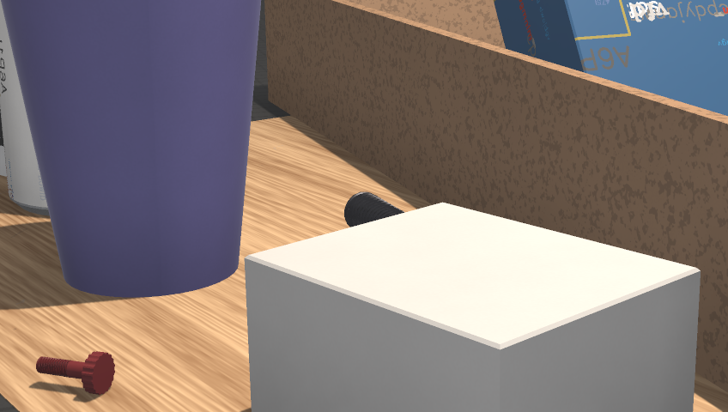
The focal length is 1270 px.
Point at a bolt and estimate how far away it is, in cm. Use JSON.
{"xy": [87, 372], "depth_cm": 35.4}
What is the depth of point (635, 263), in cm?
31.7
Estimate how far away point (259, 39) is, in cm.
105.9
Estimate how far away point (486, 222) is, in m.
0.35
